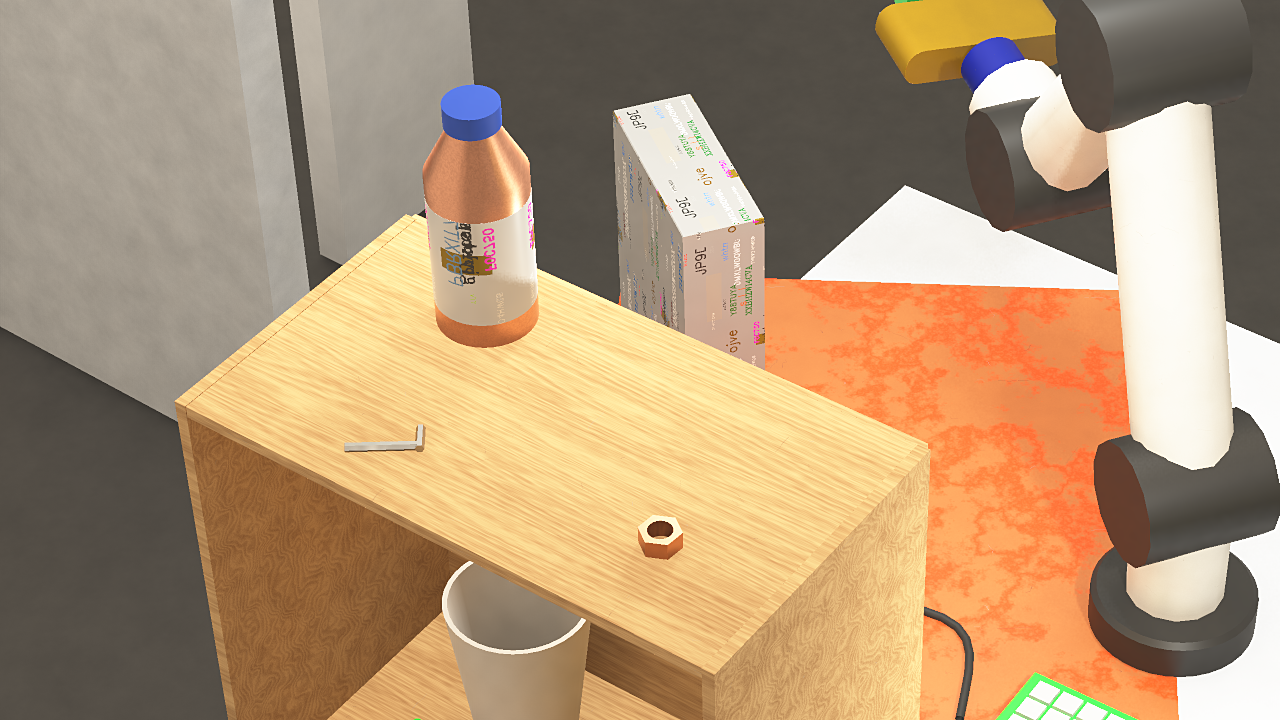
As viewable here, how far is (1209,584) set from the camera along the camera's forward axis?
223.4cm

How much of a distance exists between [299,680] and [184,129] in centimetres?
167.3

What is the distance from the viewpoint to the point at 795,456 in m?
1.56

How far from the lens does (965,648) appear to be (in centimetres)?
227.7

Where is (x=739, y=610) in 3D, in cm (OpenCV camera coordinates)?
(4.7, 11.8, 148.3)

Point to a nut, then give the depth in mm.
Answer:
(660, 529), 1520 mm

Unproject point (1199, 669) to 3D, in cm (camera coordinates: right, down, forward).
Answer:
(40.0, 22.2, 224.8)

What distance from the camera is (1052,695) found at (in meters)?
2.22

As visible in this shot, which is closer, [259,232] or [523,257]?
[523,257]

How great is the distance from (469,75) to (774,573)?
2557 mm

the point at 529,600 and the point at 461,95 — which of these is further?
the point at 529,600

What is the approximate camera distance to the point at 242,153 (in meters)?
3.34

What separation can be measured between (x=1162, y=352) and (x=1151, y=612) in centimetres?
21.9

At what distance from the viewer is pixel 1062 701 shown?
221.9 cm

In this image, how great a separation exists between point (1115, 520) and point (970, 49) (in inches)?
15.62

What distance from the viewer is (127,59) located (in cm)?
338.1

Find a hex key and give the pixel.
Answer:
[390,444]

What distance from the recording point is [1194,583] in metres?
2.23
